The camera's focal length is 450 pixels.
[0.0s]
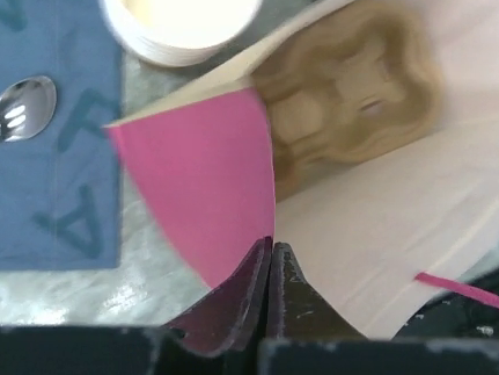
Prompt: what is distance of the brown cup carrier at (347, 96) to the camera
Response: about 13.3in

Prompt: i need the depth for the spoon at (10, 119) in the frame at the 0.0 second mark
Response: about 14.3in

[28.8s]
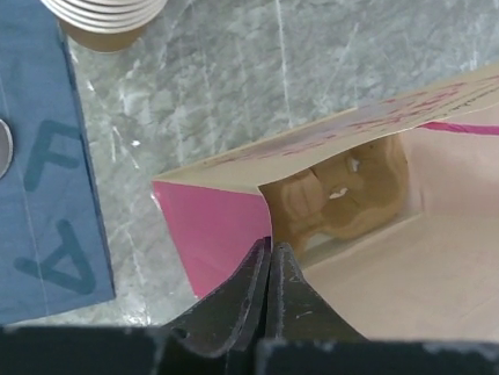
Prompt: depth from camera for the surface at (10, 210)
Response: about 14.0in

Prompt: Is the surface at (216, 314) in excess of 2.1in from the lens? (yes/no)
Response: yes

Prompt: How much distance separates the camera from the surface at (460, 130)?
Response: about 13.0in

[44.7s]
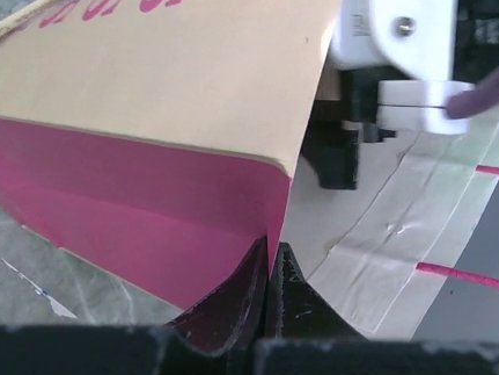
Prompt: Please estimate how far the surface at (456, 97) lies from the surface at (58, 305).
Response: about 11.5in

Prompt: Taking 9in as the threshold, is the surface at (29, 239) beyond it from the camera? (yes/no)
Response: yes

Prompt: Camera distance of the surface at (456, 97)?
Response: about 4.6in

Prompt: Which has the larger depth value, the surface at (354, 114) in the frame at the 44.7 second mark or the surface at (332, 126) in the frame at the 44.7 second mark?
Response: the surface at (332, 126) in the frame at the 44.7 second mark

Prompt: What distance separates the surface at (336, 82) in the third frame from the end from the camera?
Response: about 13.3in

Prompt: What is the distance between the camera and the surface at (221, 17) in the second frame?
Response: about 16.1in

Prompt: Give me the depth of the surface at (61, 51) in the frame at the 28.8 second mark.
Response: about 14.4in

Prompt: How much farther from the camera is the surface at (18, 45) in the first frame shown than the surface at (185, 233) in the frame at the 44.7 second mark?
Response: 7.6in

